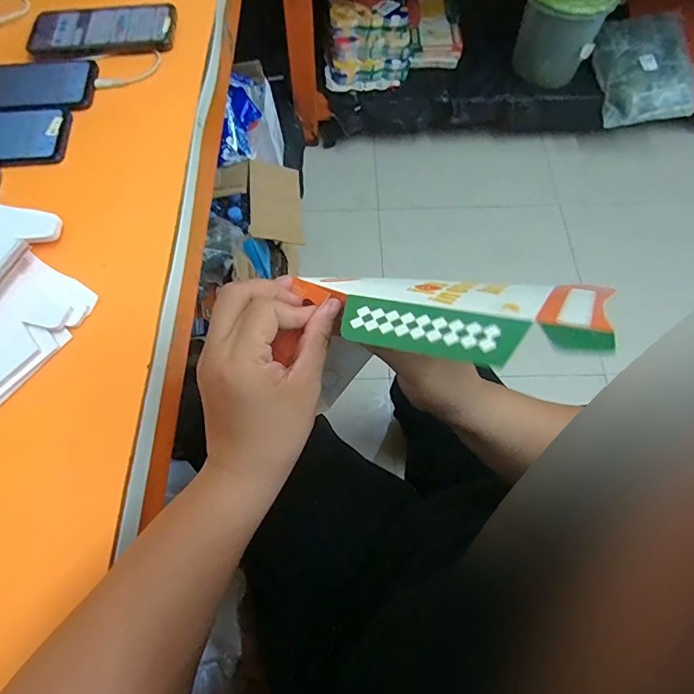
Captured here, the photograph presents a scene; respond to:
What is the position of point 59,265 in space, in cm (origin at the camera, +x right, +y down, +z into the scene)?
(-26.7, -7.5, 41.0)

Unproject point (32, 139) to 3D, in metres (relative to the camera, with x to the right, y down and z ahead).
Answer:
(-0.334, -0.218, 0.473)

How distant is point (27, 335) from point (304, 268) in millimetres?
1215

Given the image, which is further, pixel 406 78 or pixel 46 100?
pixel 406 78

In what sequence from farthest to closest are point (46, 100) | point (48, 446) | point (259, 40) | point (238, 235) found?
point (259, 40)
point (238, 235)
point (46, 100)
point (48, 446)

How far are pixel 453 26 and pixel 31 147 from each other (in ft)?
4.851

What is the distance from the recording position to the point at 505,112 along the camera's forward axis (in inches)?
57.88

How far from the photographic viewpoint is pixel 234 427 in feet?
0.823

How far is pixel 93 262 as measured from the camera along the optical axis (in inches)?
16.25

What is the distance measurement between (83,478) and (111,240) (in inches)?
8.76

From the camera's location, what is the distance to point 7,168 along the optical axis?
0.458 m

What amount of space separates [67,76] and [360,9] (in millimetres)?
1208

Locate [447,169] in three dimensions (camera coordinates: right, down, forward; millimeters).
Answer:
(344, -609, 1588)

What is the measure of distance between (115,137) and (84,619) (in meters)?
0.463

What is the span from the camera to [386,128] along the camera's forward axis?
5.079 ft

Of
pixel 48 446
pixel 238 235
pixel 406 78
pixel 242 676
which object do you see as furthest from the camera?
pixel 406 78

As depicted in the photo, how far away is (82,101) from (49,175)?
0.352ft

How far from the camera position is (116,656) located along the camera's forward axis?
222 mm

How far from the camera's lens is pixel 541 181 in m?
1.569

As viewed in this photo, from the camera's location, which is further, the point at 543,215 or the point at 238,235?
the point at 543,215

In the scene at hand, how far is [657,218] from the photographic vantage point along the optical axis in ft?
5.395

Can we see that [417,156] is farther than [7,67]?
Yes

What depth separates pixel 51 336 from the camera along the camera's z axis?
0.377 meters
